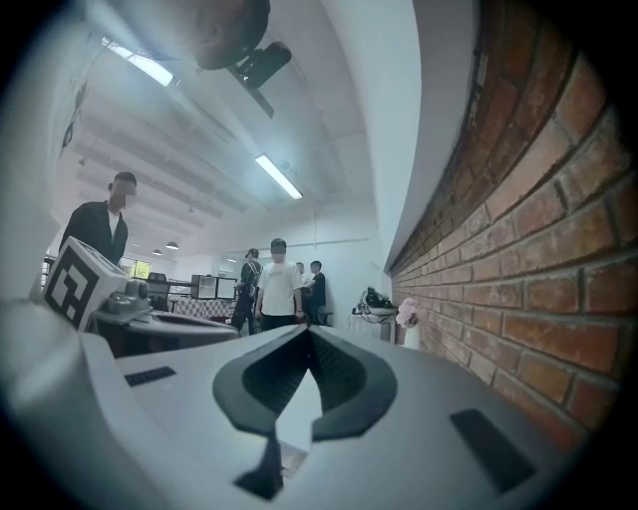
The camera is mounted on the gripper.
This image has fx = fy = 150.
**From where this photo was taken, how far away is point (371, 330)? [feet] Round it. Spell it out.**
nine feet

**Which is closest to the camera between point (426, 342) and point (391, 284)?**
point (426, 342)

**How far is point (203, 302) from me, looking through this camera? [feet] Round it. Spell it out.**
eight feet

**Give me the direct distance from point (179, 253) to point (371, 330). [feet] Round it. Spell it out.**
twenty-two feet

